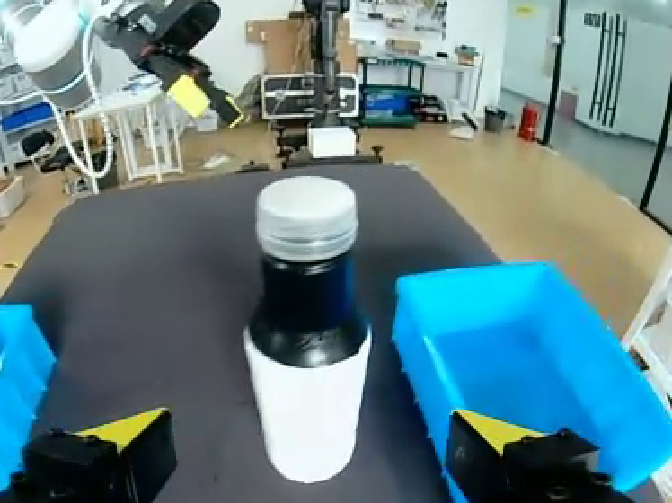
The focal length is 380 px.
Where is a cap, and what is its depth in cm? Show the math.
Location: (306, 214)
Endpoints: (257, 219), (356, 219)
Apparent size = 356 - 257 = 99 px
True size ≈ 3.8 cm
Depth = focal length * true size / apparent size = 380 * 3.8 / 99 = 14.6 cm
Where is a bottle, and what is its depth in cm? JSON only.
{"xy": [306, 335], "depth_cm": 16.5}
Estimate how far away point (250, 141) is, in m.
3.230
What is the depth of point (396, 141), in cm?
328.9
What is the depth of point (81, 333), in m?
0.344
